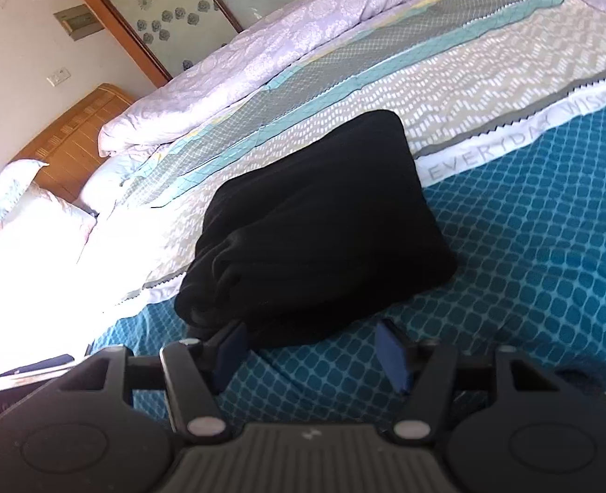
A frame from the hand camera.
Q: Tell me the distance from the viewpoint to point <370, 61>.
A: Roughly 58.6 cm.
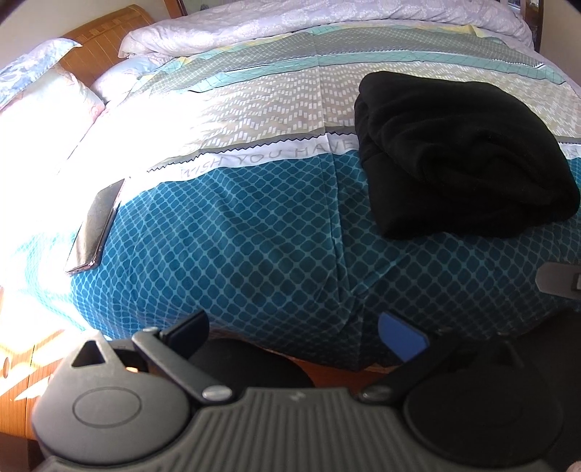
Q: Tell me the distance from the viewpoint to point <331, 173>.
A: Roughly 24.1 cm.
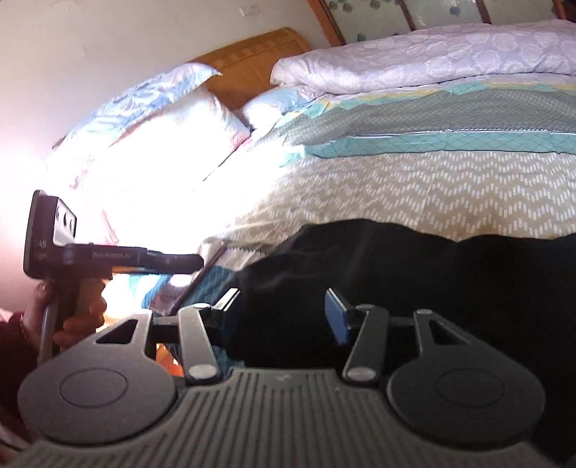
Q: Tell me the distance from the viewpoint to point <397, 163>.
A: Roughly 41.0 cm.
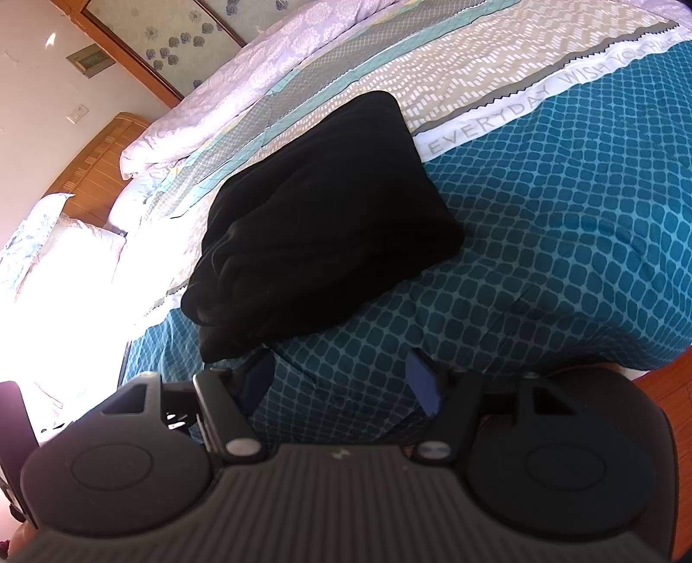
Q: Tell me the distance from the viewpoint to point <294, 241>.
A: Roughly 18.0 cm.
